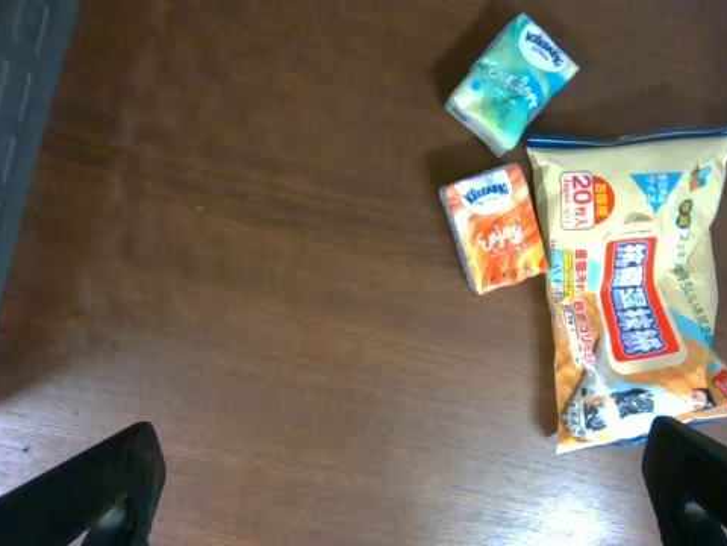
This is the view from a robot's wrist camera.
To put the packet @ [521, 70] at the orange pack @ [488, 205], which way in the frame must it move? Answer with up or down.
down

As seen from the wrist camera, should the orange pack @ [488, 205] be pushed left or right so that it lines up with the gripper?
left

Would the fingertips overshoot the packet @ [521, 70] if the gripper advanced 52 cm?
yep

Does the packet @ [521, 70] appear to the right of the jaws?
yep

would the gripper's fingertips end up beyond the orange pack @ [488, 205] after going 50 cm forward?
yep

